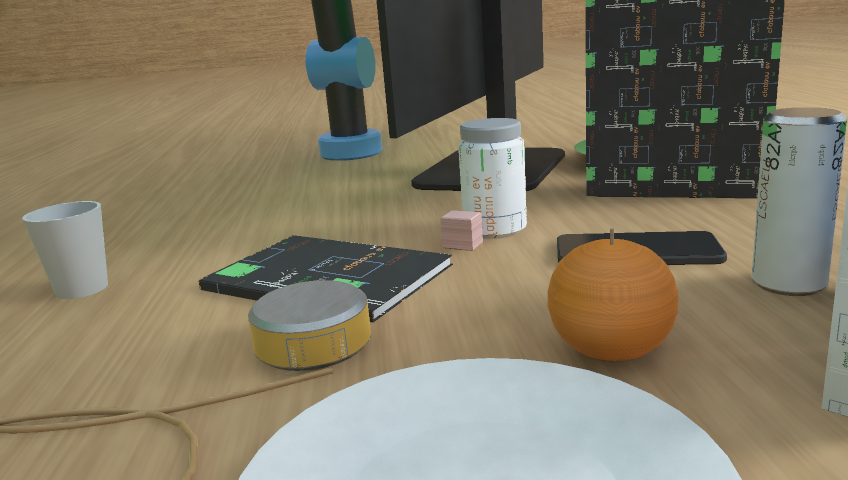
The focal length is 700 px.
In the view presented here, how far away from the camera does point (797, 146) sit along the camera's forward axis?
1.602 ft

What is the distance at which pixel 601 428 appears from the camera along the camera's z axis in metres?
0.371

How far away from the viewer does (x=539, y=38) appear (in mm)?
1178

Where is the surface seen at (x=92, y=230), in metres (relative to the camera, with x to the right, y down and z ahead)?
(-0.300, -0.009, 0.632)

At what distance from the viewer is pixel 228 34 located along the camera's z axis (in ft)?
11.638

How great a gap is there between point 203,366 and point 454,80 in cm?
46.5

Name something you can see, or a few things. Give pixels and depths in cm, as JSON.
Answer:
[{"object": "monitor", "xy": [459, 70], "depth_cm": 83.0}, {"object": "block", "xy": [461, 230], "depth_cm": 67.3}]

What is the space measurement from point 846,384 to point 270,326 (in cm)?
34.3

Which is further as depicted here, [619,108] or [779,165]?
[619,108]

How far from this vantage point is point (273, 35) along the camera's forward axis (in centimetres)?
357.0

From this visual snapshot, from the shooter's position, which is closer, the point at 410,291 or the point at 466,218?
the point at 410,291

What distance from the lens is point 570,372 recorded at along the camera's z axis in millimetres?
414

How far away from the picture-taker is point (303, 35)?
11.757ft

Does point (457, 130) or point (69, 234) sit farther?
point (457, 130)

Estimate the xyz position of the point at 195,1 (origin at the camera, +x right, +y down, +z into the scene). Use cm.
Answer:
(-113.8, -118.8, 348.4)

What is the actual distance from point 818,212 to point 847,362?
0.165 meters

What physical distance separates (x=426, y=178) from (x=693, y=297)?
0.459 metres

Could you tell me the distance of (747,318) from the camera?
497 mm
